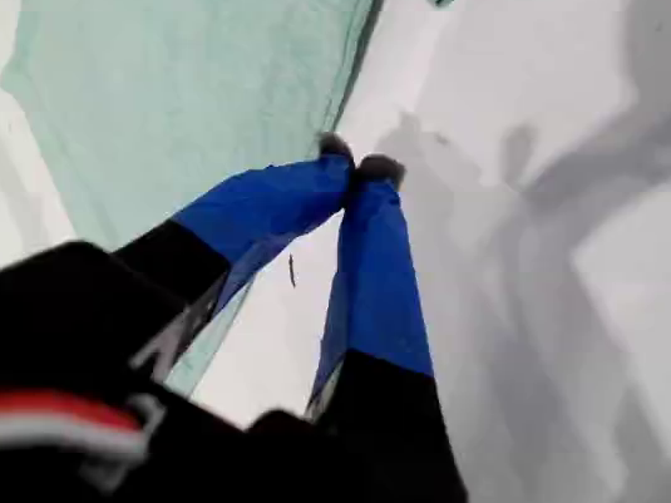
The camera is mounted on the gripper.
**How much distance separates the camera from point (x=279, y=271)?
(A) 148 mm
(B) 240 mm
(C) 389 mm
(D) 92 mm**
(B)

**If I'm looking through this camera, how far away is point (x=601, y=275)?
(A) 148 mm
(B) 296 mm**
(A)

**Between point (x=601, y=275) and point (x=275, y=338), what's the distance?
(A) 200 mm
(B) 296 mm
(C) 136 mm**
(C)

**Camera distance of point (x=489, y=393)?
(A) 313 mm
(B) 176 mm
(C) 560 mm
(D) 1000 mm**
(B)

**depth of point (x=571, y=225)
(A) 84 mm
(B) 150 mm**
(B)

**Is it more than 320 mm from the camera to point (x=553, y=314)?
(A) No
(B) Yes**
(A)

